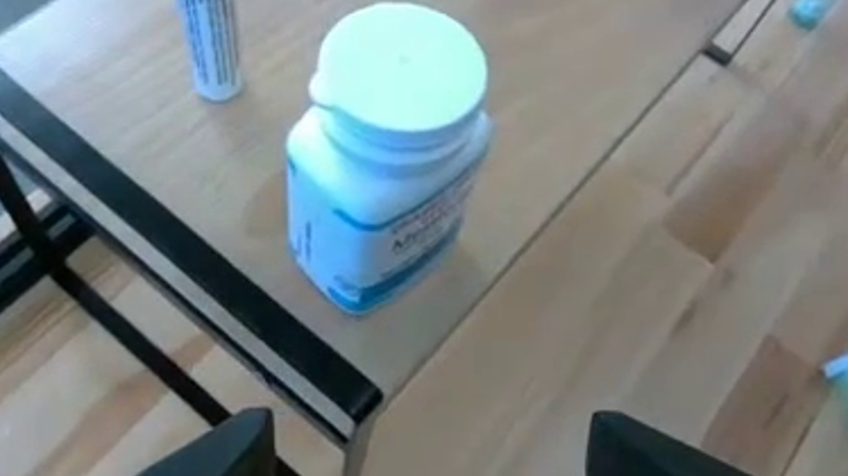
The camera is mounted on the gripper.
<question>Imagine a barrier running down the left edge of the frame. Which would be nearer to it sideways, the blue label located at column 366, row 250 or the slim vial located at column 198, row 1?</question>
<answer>The slim vial</answer>
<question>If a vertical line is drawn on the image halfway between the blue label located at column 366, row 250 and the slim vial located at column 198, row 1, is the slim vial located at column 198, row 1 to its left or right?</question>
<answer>Left</answer>
